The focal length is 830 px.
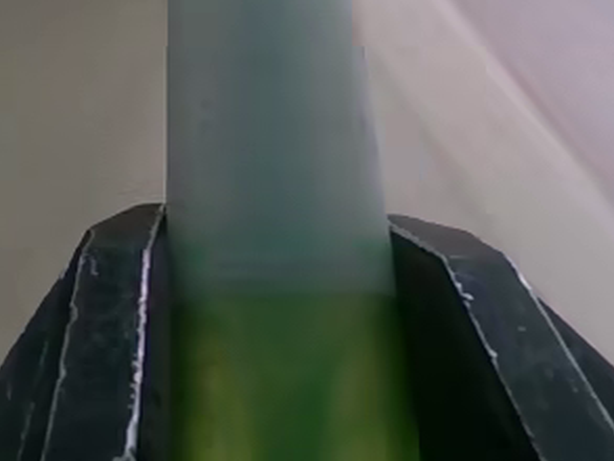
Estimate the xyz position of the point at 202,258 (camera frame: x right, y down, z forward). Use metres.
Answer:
(-0.011, 0.003, 0.083)

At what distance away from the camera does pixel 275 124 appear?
90 millimetres

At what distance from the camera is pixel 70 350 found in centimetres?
6.5

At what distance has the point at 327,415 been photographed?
7.7 cm

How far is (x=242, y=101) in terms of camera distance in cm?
9.1

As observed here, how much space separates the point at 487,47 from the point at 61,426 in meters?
0.273

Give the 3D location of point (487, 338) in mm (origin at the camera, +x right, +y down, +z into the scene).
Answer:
(14, 8, 69)

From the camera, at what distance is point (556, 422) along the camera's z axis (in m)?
0.064

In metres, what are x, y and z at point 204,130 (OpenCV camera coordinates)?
(-0.011, -0.011, 0.089)

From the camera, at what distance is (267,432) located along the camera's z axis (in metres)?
0.076

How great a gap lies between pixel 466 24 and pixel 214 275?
0.249m

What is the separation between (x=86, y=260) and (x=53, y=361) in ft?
0.047

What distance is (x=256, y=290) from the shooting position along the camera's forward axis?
8.2 cm

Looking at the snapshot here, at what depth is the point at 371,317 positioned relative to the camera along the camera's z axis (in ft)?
0.270

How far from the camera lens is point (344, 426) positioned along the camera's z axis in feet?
0.252
